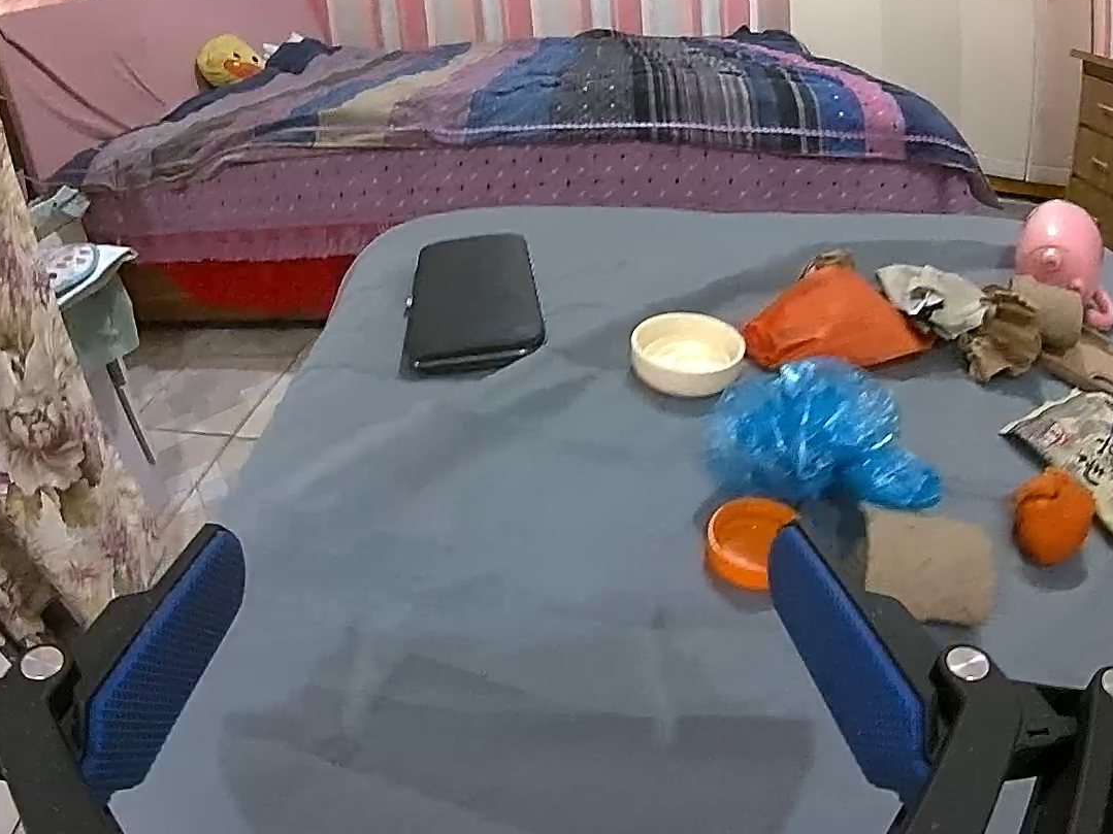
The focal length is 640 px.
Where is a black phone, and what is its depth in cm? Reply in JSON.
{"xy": [471, 303], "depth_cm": 39.2}
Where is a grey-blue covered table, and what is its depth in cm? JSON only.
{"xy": [502, 686], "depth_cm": 18.9}
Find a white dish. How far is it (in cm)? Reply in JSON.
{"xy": [686, 353], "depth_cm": 33.3}
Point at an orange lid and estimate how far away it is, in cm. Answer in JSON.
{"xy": [748, 540], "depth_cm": 22.4}
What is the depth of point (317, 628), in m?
0.21
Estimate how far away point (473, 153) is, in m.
1.15
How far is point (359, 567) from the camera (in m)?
0.24
